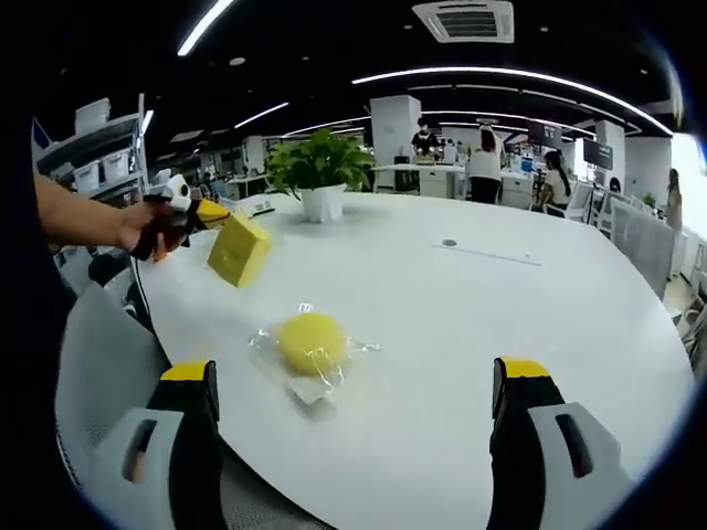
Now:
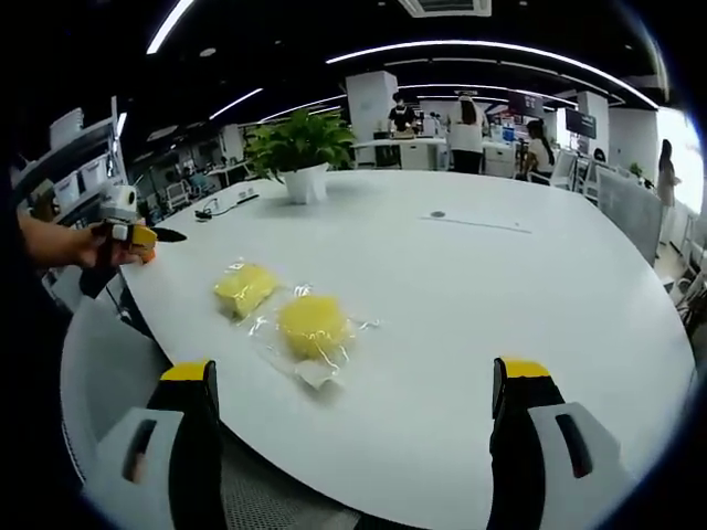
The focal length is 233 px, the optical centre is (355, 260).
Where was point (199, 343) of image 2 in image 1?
[199, 347]
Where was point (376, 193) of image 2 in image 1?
[390, 218]
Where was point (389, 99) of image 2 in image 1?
[413, 124]
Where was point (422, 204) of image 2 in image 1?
[435, 232]
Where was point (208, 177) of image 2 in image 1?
[228, 185]
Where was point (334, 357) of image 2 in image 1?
[330, 376]
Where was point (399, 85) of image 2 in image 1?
[422, 110]
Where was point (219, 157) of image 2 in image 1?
[241, 166]
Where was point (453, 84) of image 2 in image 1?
[475, 111]
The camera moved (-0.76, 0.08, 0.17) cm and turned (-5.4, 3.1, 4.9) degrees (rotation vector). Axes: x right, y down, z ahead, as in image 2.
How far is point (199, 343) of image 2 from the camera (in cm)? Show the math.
Same point in image 1: (199, 347)
Lens distortion: too large to triangulate
Estimated depth ~ 28.7 cm
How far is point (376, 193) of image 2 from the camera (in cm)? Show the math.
Same point in image 1: (390, 218)
Lens distortion: small
Corrected for the turn = (390, 218) rotated by (5.4, -3.1, -4.9) degrees = (373, 193)
Disparity in x = 373 - 376 = -3 px, too small to triangulate
Estimated depth ~ 78.5 cm
